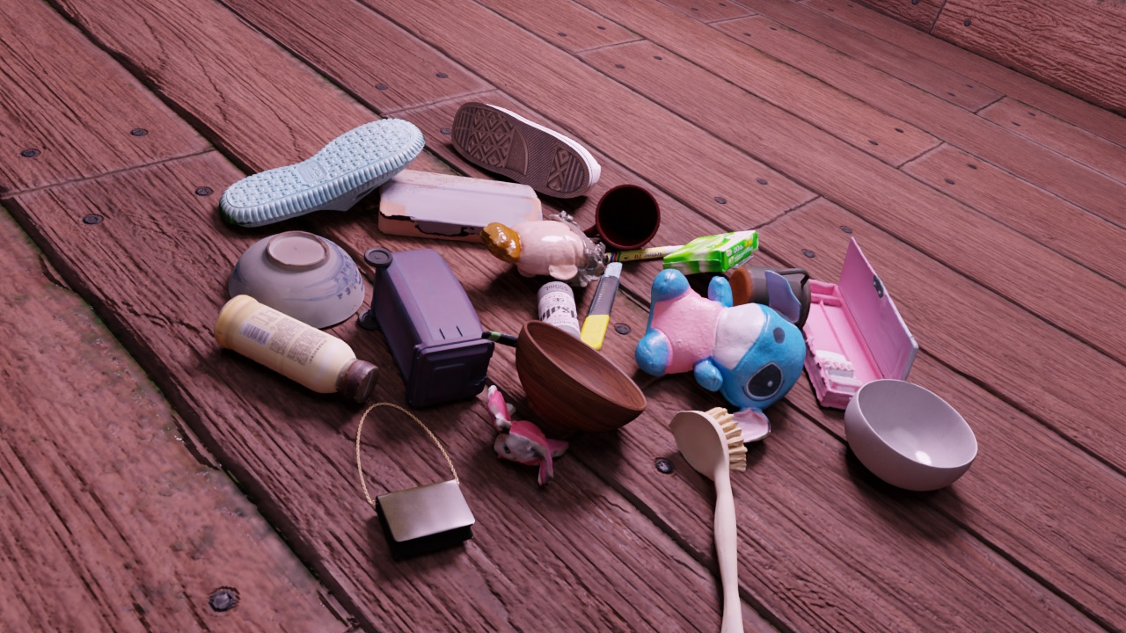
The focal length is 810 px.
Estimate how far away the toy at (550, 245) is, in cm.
99.0
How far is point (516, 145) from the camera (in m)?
1.166
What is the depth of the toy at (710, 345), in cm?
91.3
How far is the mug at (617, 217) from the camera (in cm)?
111.0
